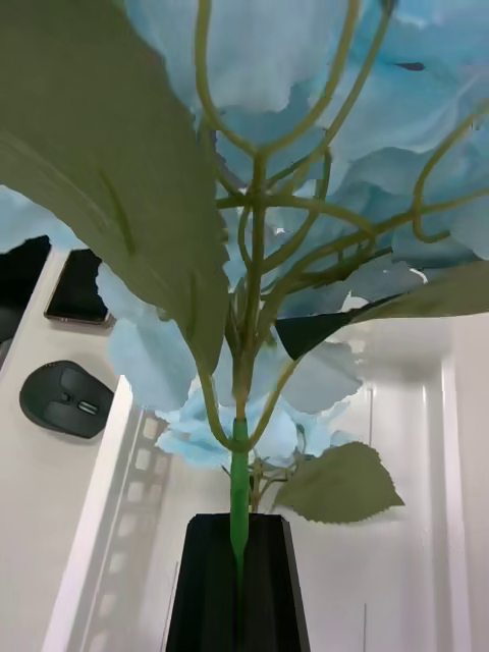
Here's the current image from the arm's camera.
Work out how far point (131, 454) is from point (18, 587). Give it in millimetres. Roughly 184mm.
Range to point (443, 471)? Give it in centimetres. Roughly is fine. About 33cm.
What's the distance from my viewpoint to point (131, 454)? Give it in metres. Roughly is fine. Roughly 0.31m from the viewpoint.
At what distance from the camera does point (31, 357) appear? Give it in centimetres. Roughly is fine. About 45cm from the camera.
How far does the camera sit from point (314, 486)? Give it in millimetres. It's about 345mm away.
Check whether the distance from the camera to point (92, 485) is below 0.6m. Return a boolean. True
